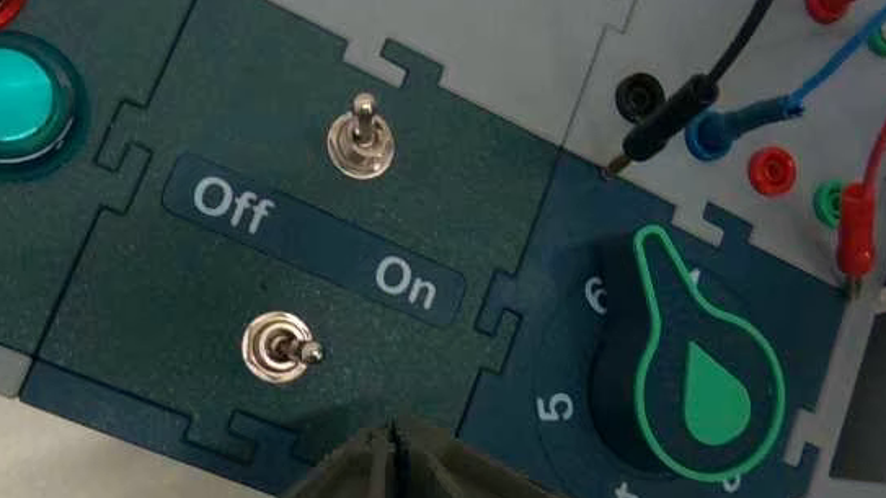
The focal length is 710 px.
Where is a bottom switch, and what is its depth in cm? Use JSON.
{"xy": [278, 350], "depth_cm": 16.8}
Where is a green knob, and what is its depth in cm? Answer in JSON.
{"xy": [705, 379], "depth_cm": 17.1}
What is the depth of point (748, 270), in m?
0.199
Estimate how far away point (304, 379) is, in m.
0.171
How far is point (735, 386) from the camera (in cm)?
17.2
